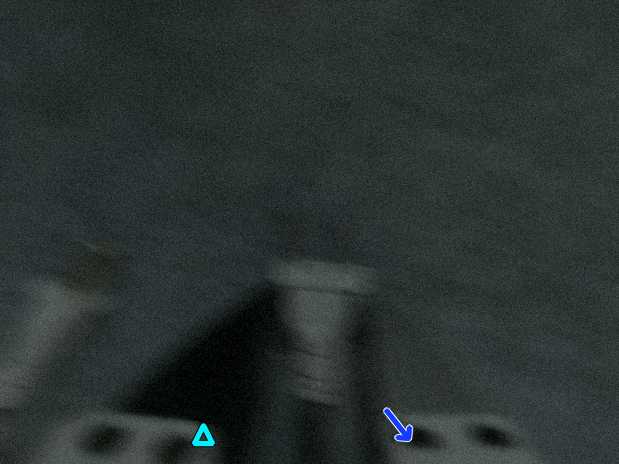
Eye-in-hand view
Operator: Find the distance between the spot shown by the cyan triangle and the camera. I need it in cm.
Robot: 7.3
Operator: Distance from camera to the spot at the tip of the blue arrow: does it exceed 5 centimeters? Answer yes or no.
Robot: Yes
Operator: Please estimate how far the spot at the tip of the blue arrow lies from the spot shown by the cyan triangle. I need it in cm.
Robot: 3.5
